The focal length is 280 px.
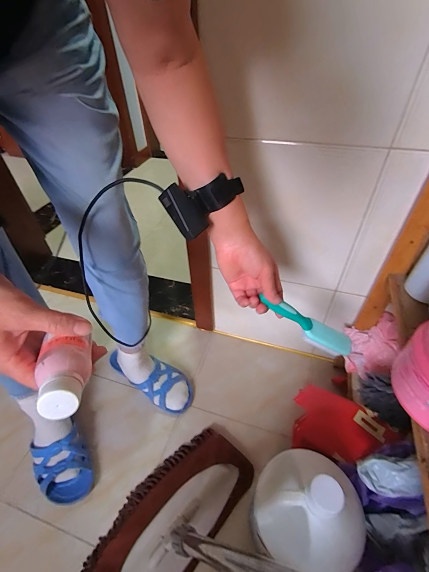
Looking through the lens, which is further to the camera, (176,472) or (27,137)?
(176,472)

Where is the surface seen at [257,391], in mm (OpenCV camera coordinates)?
(113, 280, 735)

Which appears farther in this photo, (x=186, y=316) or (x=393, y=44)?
(x=186, y=316)

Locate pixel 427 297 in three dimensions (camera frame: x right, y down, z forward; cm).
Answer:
(34.4, 1.8, 44.9)

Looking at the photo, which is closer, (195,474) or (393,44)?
(393,44)

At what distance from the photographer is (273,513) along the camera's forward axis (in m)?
0.391

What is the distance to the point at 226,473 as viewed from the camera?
0.588 metres

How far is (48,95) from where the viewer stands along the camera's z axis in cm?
35.9

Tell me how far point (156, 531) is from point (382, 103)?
2.620 ft

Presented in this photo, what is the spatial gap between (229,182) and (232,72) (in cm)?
19.6

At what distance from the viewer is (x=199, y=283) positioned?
0.721 metres

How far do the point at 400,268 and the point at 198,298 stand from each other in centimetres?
46.0

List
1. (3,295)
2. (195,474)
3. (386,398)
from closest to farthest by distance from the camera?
(3,295), (386,398), (195,474)

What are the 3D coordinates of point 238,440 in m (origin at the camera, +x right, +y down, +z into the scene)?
(0.056, 0.361, 0.649)

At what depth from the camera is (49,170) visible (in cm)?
40.2

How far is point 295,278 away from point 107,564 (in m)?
0.643

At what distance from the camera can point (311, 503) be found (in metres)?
0.333

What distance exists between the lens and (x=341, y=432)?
1.677ft

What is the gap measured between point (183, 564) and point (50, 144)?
72.0 cm

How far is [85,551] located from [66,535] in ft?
0.167

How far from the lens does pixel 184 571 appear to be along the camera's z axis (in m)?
0.493

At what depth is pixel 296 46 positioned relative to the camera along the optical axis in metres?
0.385

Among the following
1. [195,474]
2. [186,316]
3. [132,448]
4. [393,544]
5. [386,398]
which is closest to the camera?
[393,544]
